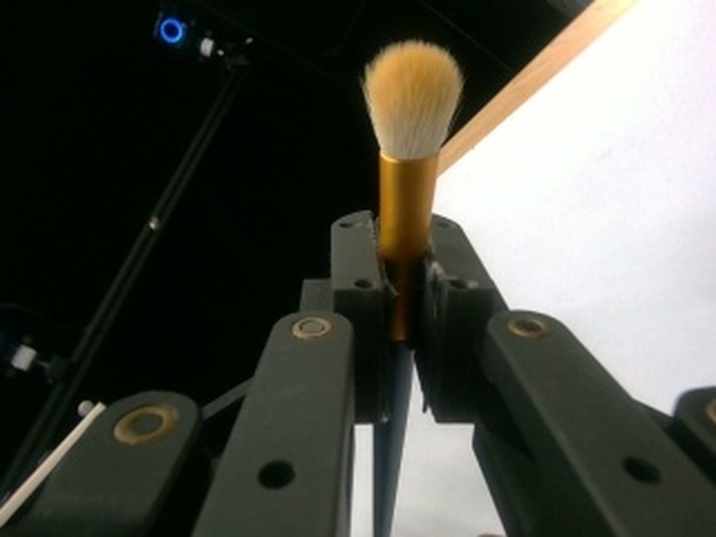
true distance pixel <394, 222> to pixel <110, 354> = 117.6 cm
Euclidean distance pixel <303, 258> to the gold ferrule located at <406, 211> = 130.7 cm
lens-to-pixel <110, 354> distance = 110.3 cm
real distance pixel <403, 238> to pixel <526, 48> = 146.9 cm
